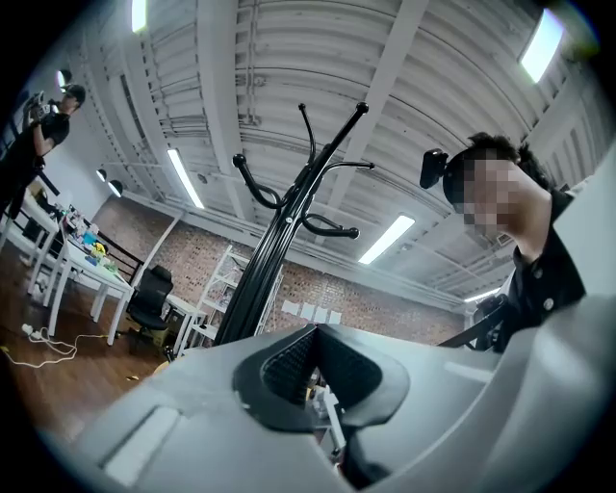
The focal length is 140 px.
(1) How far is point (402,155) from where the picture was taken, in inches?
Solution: 51.1 in.
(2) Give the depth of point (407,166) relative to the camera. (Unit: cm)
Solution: 137.4 cm.
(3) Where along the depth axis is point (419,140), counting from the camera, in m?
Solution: 1.089 m.
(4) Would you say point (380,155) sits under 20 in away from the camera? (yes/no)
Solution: No.
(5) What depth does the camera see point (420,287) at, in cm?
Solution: 284.5 cm.
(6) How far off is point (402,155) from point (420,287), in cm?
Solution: 284.6 cm.
